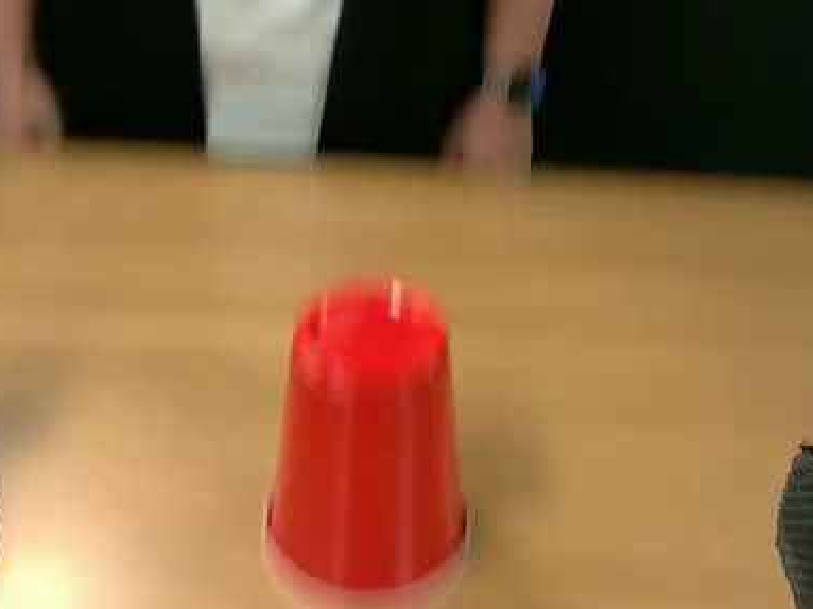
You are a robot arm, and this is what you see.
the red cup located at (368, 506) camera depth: 326 mm
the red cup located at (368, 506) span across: 71 mm
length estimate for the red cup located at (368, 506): 133 mm
